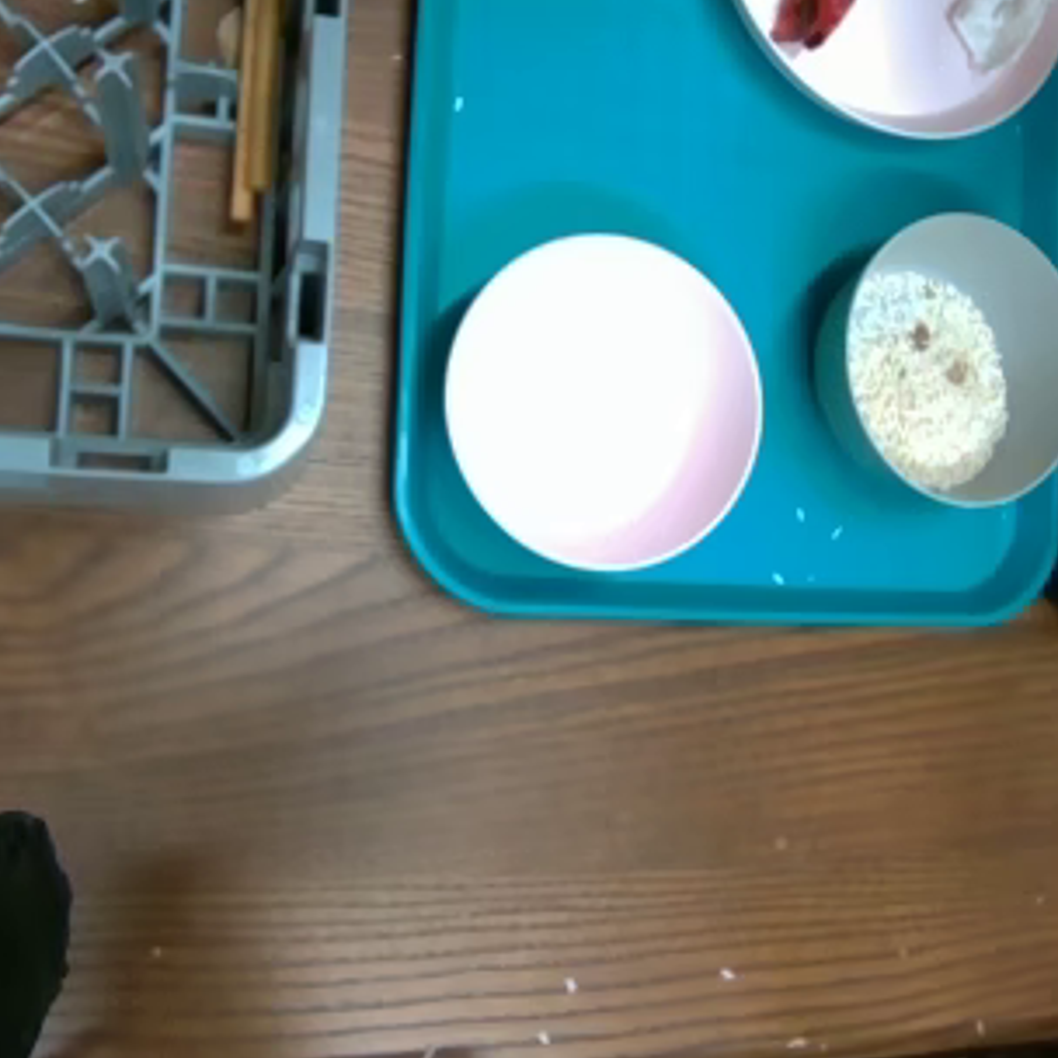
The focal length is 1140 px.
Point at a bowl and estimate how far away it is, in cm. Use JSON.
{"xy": [600, 384], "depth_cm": 43.3}
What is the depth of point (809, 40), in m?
0.480
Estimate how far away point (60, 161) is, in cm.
38.9
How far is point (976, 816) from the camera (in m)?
0.510
